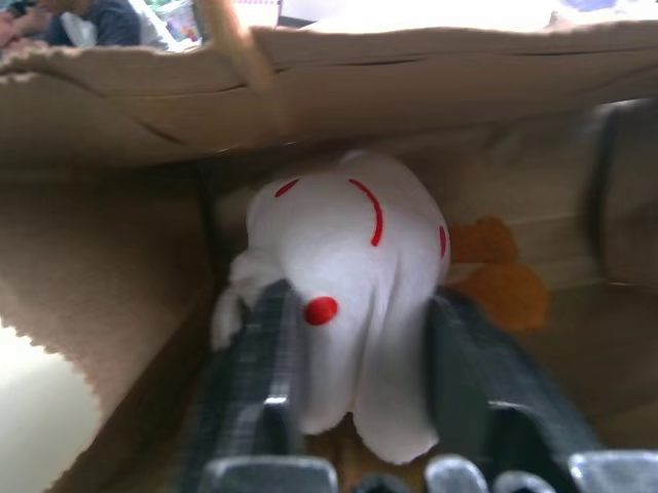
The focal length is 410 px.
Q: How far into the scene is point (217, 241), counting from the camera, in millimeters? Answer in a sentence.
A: From the viewpoint of this photo, point (217, 241) is 139 mm away.
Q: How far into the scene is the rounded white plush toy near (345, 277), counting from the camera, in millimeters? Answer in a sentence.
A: From the viewpoint of this photo, the rounded white plush toy near (345, 277) is 83 mm away.
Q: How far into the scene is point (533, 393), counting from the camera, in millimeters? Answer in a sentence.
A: From the viewpoint of this photo, point (533, 393) is 60 mm away.
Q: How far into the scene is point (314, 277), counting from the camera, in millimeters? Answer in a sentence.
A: From the viewpoint of this photo, point (314, 277) is 84 mm away.
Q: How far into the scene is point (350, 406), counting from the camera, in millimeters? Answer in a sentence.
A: From the viewpoint of this photo, point (350, 406) is 87 mm away.
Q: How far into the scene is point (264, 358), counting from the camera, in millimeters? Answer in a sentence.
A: From the viewpoint of this photo, point (264, 358) is 64 mm away.
